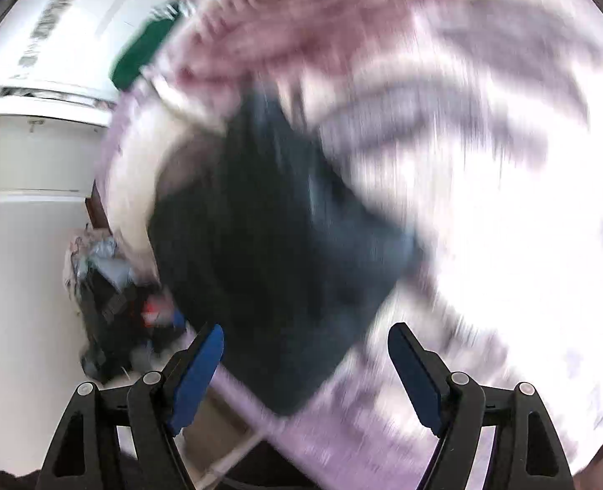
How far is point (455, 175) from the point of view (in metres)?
0.178

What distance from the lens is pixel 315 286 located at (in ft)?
0.750

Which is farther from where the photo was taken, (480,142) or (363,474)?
(363,474)

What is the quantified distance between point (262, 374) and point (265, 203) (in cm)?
19.3

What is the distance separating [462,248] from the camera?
0.177 metres

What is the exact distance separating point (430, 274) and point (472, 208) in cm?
6.5

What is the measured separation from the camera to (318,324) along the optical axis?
0.757 ft

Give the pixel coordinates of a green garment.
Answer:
[141, 58]

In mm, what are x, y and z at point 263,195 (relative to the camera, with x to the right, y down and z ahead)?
(-38, -49, 252)

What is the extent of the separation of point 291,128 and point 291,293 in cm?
16.8

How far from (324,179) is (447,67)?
169mm

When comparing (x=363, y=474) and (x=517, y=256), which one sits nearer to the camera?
(x=517, y=256)

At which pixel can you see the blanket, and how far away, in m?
(495, 225), 0.163 m

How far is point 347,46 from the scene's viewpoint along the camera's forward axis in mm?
215

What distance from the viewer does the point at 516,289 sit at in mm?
154

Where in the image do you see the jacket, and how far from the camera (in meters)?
(266, 245), 0.253 meters

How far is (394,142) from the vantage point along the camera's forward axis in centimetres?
20.0

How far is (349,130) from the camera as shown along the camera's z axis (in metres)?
0.220

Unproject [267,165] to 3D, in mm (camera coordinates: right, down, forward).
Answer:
(-34, -81, 249)
